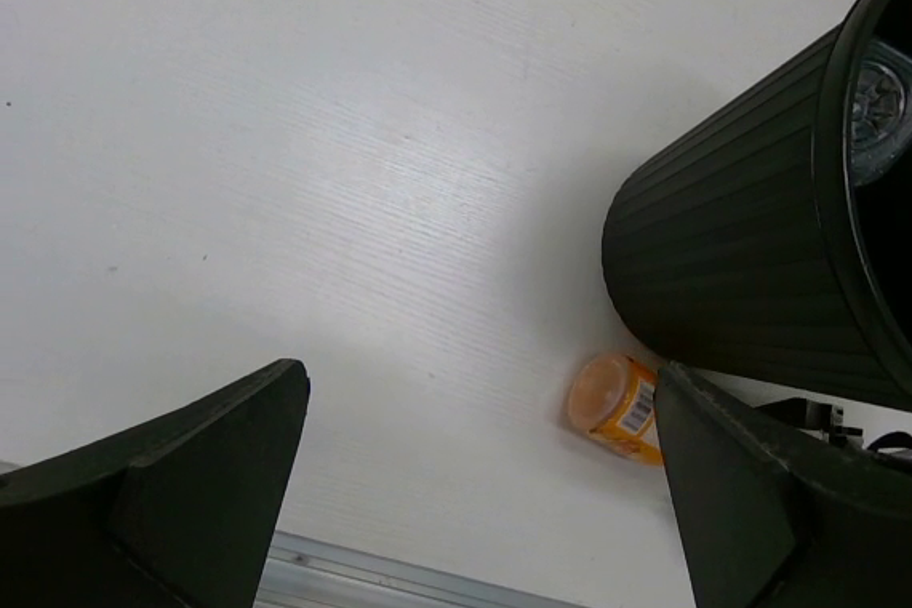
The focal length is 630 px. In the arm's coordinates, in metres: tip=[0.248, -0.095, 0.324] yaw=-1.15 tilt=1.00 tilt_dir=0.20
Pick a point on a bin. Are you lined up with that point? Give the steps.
Bin: at (752, 252)
Spot straight below the gripper: (352, 361)
Error right in the picture ≈ 0.169 m
Error up in the picture ≈ 0.055 m
Picture right, in the arm's axes = (cos(yaw), sin(yaw)) = (cos(-1.15), sin(-1.15)) = (0.408, -0.913)
Picture up, in the arm's axes = (-sin(yaw), cos(yaw)) = (0.913, 0.408)
Move = error right × picture right + error up × picture up = 0.169 × (0.408, -0.913) + 0.055 × (0.913, 0.408) = (0.119, -0.132) m
New position = tip + move = (0.248, -0.095) + (0.119, -0.132) = (0.367, -0.227) m
Distance to move = √(0.119² + (-0.132)²) = 0.178 m
Lined up (within 0.02 m)? 0.178 ≥ 0.02, so no
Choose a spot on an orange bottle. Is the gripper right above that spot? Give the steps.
Orange bottle: at (616, 412)
Spot straight below the gripper: (352, 361)
Error right in the picture ≈ 0.170 m
Error up in the picture ≈ -0.033 m
Picture right, in the arm's axes = (cos(yaw), sin(yaw)) = (cos(-1.15), sin(-1.15)) = (0.408, -0.913)
Picture up, in the arm's axes = (-sin(yaw), cos(yaw)) = (0.913, 0.408)
Move = error right × picture right + error up × picture up = 0.170 × (0.408, -0.913) + (-0.033) × (0.913, 0.408) = (0.039, -0.169) m
New position = tip + move = (0.248, -0.095) + (0.039, -0.169) = (0.287, -0.264) m
Distance to move = √(0.039² + (-0.169)²) = 0.173 m
Lined up (within 0.02 m)? 0.173 ≥ 0.02, so no
